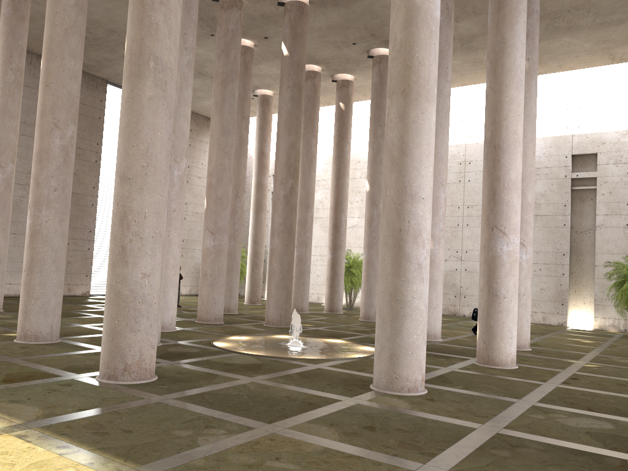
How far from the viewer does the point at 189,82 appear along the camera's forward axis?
14577mm

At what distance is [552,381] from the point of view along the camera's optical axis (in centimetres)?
988

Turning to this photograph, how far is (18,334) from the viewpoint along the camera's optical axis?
1102 cm

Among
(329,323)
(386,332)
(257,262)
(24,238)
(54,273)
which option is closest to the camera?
(386,332)

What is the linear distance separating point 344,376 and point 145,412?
12.7 ft

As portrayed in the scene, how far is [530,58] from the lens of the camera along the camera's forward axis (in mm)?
14746

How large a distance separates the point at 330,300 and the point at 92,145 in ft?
44.4

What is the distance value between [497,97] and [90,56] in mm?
18714

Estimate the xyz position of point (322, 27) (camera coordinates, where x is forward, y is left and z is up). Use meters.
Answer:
(19.56, -0.32, 7.47)

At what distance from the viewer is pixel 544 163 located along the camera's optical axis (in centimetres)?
2393

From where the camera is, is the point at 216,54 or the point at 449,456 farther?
the point at 216,54

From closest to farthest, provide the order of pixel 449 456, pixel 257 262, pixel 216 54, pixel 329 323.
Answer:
pixel 449 456, pixel 216 54, pixel 329 323, pixel 257 262

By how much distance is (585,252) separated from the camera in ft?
75.2

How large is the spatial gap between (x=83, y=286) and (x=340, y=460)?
23263 mm

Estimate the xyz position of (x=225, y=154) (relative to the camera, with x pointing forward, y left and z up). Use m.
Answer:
(16.92, 2.76, 2.51)

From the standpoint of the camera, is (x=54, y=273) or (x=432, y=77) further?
(x=54, y=273)

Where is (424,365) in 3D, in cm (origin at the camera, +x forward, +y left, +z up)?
(836, -170, -199)

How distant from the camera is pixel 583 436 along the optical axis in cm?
637

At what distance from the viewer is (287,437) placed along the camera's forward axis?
5.72m

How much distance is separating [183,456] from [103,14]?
18659 mm

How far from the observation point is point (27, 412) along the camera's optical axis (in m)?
6.11

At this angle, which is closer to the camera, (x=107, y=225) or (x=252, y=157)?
(x=107, y=225)

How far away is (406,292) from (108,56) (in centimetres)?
2025
